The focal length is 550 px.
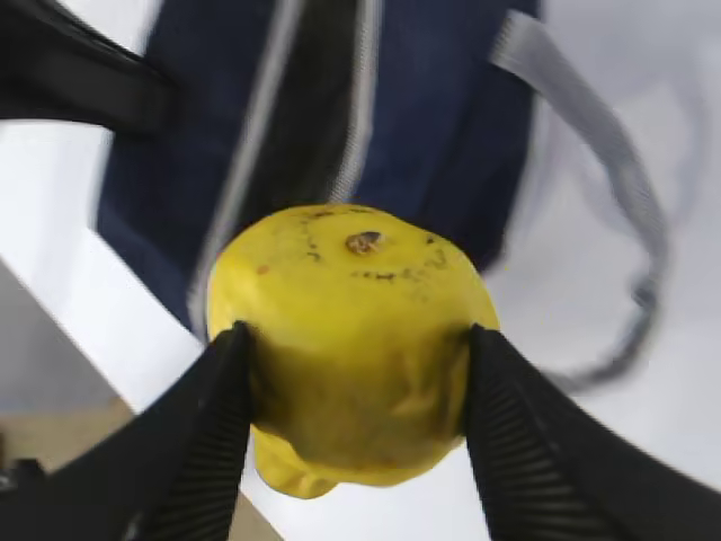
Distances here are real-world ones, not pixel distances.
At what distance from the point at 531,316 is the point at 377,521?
0.566 feet

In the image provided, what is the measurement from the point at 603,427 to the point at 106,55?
0.209 metres

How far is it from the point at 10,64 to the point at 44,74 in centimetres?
1.1

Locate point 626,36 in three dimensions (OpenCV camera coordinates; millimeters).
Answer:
(167, -135, 354)

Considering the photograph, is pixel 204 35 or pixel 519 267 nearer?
pixel 204 35

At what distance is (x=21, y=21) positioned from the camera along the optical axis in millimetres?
186

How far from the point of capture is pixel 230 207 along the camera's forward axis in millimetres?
241

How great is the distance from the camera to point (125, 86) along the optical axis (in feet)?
0.722

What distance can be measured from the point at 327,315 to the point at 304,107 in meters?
0.157

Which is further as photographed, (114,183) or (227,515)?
(114,183)

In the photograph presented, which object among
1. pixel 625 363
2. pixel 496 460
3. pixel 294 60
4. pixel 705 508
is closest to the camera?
pixel 705 508

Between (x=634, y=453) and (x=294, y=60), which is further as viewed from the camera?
(x=294, y=60)

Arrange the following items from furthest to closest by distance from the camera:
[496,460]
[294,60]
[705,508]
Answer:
[294,60], [496,460], [705,508]

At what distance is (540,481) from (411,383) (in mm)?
35

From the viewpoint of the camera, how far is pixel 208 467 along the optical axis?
85 mm

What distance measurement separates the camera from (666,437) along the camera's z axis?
0.307 m

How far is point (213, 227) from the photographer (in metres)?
0.243

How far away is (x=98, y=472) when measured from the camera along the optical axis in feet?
0.227

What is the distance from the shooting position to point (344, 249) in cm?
12.1

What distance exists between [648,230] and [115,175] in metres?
0.294

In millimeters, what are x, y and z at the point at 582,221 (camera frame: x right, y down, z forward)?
(138, -18, 348)

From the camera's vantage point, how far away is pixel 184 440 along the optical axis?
0.251 ft

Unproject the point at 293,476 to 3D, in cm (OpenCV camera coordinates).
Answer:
(-1.6, 5.3, 13.1)
